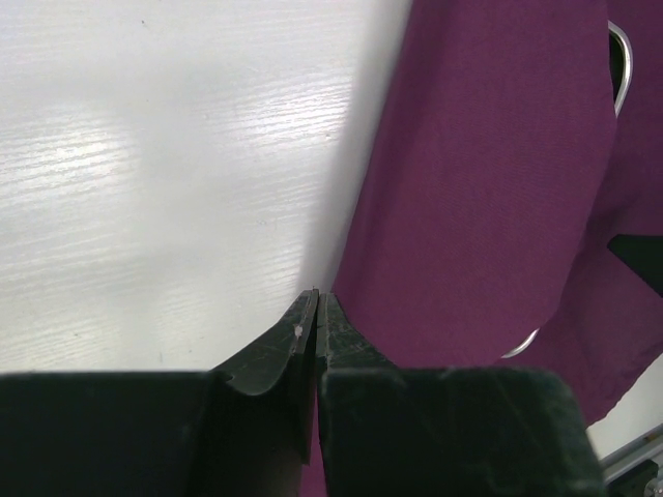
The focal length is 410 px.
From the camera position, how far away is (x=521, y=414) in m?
0.032

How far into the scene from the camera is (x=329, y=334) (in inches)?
3.89

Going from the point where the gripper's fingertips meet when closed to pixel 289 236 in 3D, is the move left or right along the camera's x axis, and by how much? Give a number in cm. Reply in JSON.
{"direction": "left", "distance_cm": 2.2}

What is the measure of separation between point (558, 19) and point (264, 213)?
215 mm

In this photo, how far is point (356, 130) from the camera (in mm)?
255

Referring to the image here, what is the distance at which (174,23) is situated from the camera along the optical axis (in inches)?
7.99

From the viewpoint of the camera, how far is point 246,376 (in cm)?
7.3

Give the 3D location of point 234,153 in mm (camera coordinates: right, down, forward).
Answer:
(-57, -57, 230)

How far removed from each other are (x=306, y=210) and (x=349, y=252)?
0.038 m

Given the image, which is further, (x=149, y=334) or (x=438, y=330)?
(x=438, y=330)

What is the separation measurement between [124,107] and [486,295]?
0.798 feet

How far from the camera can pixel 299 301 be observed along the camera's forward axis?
12.9 centimetres

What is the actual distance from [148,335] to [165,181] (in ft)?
0.298

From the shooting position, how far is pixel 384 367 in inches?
3.10

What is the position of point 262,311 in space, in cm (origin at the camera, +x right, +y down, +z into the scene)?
(-4.6, 3.6, 26.1)

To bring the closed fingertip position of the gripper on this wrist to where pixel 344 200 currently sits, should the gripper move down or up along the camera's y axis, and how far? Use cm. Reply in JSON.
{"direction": "up", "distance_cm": 5.1}

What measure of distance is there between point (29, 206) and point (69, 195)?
0.73 inches

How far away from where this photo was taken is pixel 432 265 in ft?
0.823

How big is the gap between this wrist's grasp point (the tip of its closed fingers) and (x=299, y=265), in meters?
0.115

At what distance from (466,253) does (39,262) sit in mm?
241

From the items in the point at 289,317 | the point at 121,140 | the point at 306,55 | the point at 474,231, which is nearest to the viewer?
the point at 289,317

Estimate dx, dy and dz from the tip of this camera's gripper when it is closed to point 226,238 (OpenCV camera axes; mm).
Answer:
(-58, -26, 90)

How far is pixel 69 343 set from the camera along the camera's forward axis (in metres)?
0.221

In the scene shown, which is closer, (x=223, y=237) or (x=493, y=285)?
(x=223, y=237)

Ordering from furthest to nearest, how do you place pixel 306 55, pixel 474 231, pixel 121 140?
pixel 474 231 > pixel 306 55 > pixel 121 140

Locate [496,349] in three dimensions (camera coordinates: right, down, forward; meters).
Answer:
(0.116, 0.068, 0.287)

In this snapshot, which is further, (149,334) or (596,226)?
(596,226)
